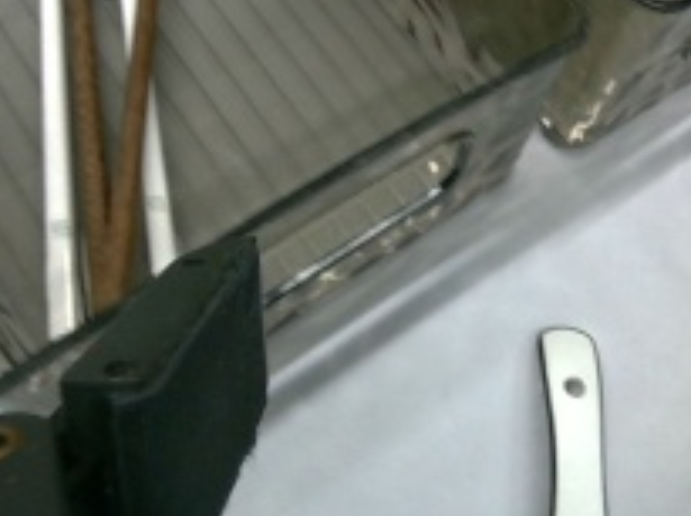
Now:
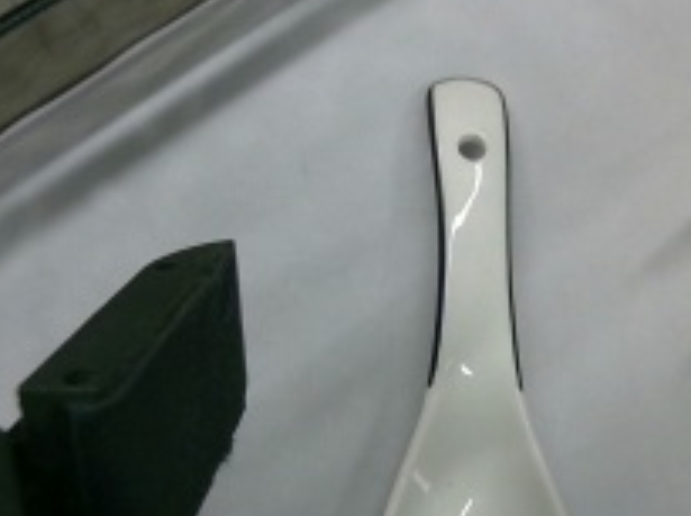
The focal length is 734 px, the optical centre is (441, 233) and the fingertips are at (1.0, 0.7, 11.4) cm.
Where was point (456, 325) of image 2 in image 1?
out of view
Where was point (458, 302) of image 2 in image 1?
[566, 508]
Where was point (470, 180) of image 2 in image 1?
[573, 412]
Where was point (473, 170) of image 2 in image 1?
[576, 404]
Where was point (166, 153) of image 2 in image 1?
[344, 379]
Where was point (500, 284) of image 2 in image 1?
[597, 495]
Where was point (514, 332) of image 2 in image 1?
out of view
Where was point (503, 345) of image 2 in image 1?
out of view
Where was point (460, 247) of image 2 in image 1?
[567, 465]
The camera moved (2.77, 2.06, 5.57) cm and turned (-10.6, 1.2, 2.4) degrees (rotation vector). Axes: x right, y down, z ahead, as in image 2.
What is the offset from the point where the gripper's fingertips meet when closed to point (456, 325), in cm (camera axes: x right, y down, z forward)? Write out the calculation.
Match in image 1: out of view, so can't triangulate
Estimated depth ≈ 14.7 cm
Right of the camera = (x − centre x) × depth ÷ focal length = (456 − 441) × 14.7 ÷ 734 = 0.3 cm
Down from the camera = (y − centre y) × depth ÷ focal length = (325 − 233) × 14.7 ÷ 734 = 1.8 cm
From the fingertips = (right, down, depth) − fingertips = (0.3, 1.8, 14.7) − (1.0, 0.7, 11.4) = (-0.7, 1.1, 3.3) cm
Would the fingertips close on that exact spot? no
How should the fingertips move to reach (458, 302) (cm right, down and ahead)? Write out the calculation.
Match in image 1: (566, 508)
Lens distortion: small
With the camera's turn undone = (566, 508) rotated by (10.6, -1.2, -2.4) degrees = (553, 356)
Shift in x = 553 − 458 = 95 px
Pixels from centre = 553 − 441 = 112 px
Depth = (focal length × move right − pixels from centre × move ahead) ÷ shift = (734 × 2.77 − 112 × 5.57) ÷ 95 = (2033.18 − 623.84) ÷ 95 = 1409.34 ÷ 95 = 14.8 cm
Right of the camera = (x − centre x) × depth ÷ focal length = (458 − 441) × 14.8 ÷ 734 = 0.3 cm
Down from the camera = (y − centre y) × depth ÷ focal length = (302 − 233) × 14.8 ÷ 734 = 1.4 cm
From the fingertips = (right, down, depth) − fingertips = (0.3, 1.4, 14.8) − (1.0, 0.7, 11.4) = (-0.7, 0.7, 3.4) cm
Would the fingertips close on that exact spot? no
